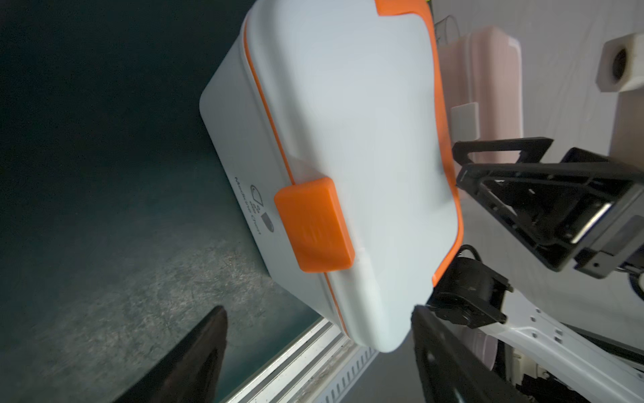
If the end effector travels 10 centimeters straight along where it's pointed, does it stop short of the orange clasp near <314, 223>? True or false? False
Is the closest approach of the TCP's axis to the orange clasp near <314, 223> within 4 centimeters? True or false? True
